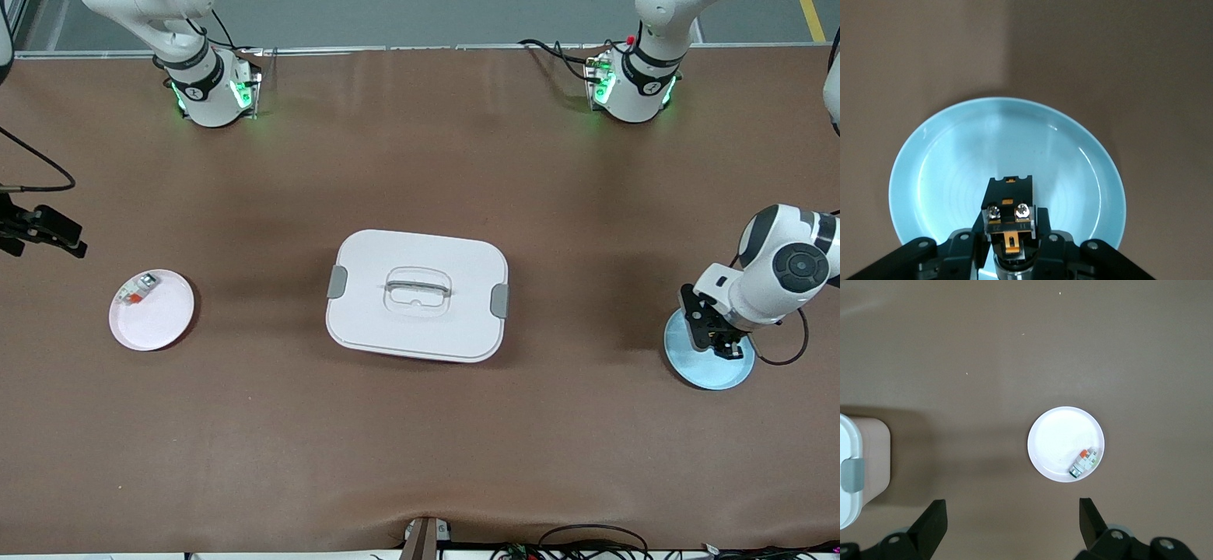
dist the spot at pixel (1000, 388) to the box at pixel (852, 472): 35cm
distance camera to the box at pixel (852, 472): 42cm
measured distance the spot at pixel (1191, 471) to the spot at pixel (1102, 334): 40cm
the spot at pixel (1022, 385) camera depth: 55cm
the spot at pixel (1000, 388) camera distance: 56cm
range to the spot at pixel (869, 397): 57cm
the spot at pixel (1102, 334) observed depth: 53cm
